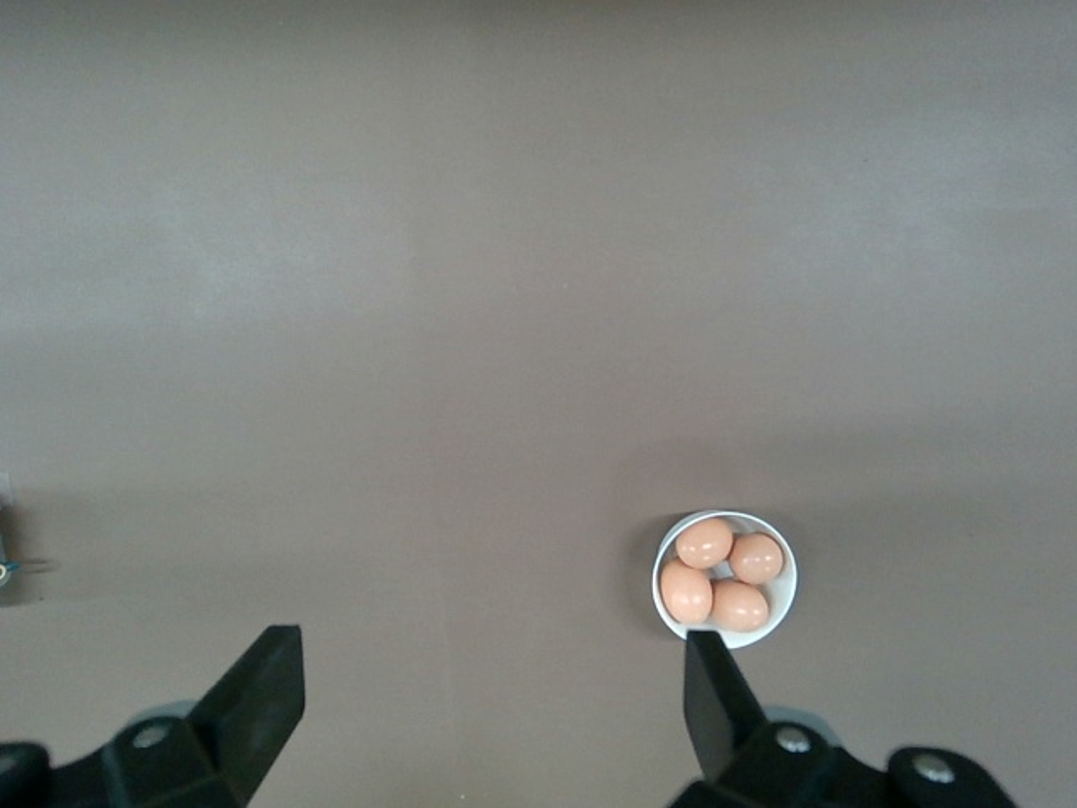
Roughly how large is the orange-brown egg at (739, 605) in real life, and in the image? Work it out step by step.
Actual size ≈ 4.4 cm
Edges: (712, 605), (768, 605)
Size in the image = 768 - 712 = 56 px
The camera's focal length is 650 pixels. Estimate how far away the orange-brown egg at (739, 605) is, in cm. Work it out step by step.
Depth = focal length × actual size / size in the image = 650 × 4.4 / 56 = 51.1 cm
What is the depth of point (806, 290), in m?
0.538
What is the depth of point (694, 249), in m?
0.535
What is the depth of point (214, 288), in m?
0.543
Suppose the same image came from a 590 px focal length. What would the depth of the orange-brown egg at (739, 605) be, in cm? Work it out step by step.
Depth = focal length × actual size / size in the image = 590 × 4.4 / 56 = 46.4 cm
